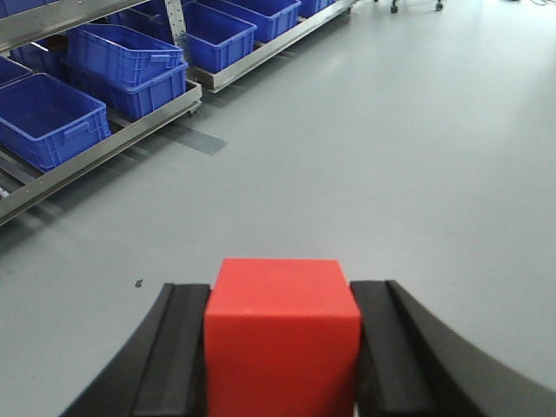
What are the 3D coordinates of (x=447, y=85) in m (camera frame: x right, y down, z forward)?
(0.936, -0.594, 2.385)

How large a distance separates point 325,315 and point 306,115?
86.85 inches

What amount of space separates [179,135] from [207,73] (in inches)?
14.01

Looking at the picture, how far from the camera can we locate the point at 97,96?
77.72 inches

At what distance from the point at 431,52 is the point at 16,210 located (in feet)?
8.069

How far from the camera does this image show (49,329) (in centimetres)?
133.8

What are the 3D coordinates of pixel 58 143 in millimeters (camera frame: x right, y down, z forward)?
(-815, -182, 1596)

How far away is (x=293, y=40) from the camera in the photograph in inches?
105.83

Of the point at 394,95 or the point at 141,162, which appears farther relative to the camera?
the point at 394,95

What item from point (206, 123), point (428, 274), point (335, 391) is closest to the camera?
point (335, 391)

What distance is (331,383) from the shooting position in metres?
0.106

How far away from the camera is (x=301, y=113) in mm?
2278

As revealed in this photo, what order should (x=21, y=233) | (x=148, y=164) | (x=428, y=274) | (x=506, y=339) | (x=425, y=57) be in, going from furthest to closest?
(x=425, y=57)
(x=148, y=164)
(x=21, y=233)
(x=428, y=274)
(x=506, y=339)

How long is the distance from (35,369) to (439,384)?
1448 mm

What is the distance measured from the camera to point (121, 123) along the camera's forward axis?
186.3 cm

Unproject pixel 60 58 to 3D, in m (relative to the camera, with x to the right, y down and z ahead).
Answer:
(-0.985, -0.607, 1.948)

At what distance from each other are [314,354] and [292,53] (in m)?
2.978

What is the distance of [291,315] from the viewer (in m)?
0.098

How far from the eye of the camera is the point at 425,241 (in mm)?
1509

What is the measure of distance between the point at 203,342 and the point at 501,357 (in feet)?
4.281

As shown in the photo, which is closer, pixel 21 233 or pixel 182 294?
pixel 182 294

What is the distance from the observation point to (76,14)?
1.491 meters

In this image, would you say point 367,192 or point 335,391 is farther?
point 367,192
